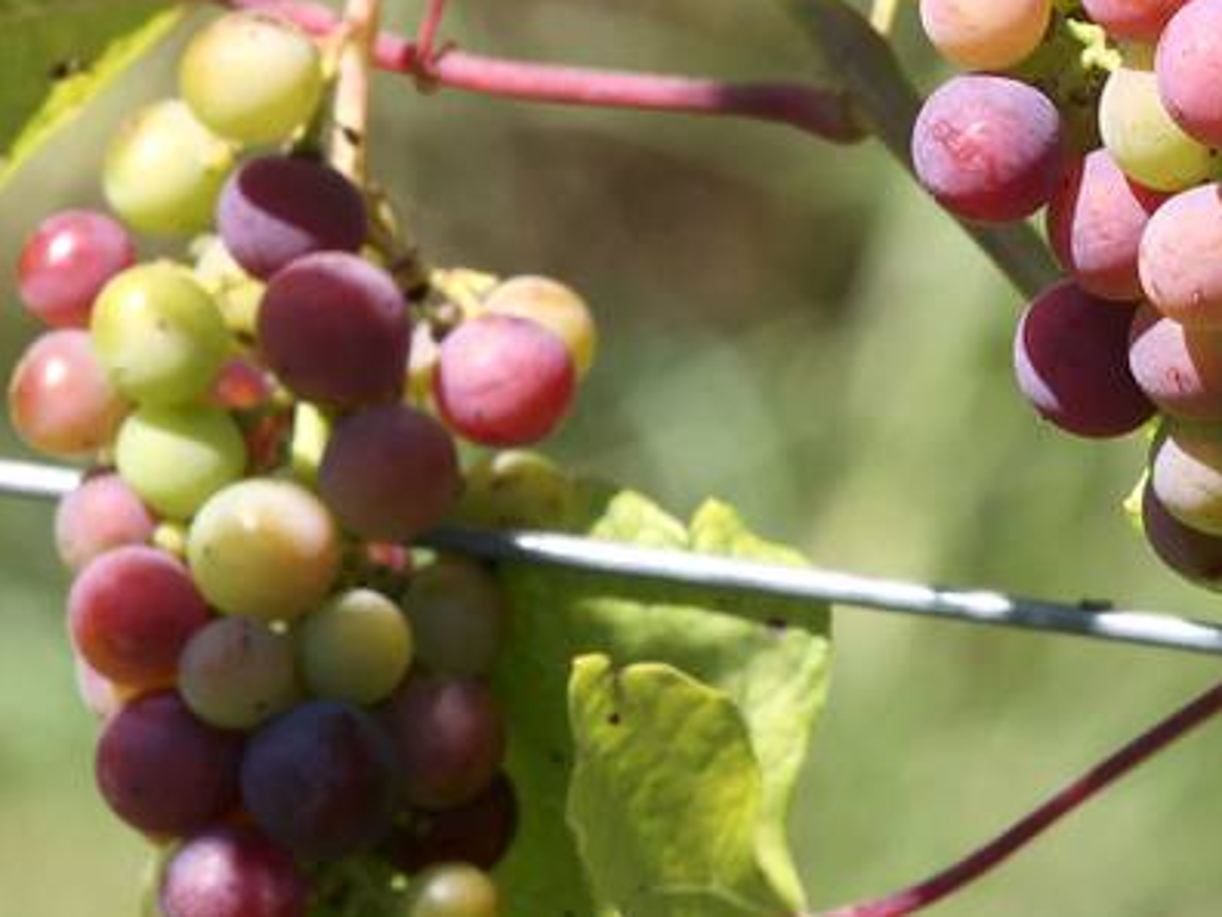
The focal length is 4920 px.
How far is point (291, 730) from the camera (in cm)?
61.4
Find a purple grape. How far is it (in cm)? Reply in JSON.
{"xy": [288, 214], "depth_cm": 61.9}
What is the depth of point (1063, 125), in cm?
49.7
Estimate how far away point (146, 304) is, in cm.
61.7
